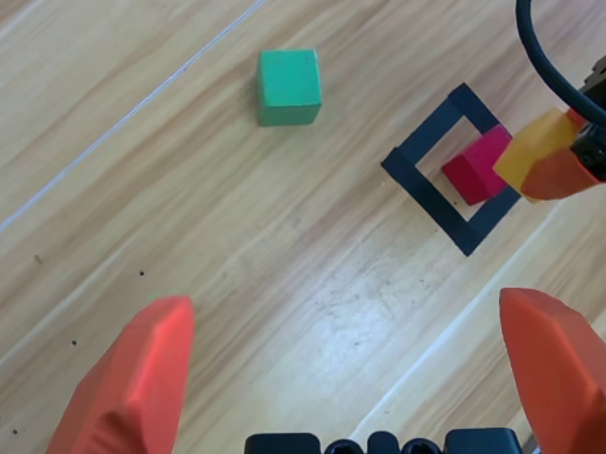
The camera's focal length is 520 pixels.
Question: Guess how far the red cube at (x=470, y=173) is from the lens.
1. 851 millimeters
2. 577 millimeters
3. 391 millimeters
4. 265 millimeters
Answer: 3

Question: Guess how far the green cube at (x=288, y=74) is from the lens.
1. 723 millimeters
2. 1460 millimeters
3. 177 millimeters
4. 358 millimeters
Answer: 4

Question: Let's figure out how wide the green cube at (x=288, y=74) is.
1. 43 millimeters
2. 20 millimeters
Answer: 1

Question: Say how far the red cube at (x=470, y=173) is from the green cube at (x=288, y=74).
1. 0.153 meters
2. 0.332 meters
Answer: 1

